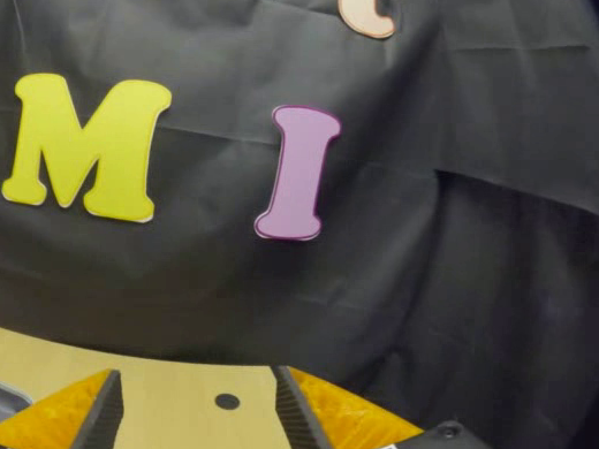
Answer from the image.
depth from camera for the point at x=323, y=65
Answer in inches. 30.5 inches
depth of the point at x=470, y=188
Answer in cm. 93.8 centimeters
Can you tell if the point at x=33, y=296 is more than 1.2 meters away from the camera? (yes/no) No
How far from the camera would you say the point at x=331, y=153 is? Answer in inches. 31.6 inches
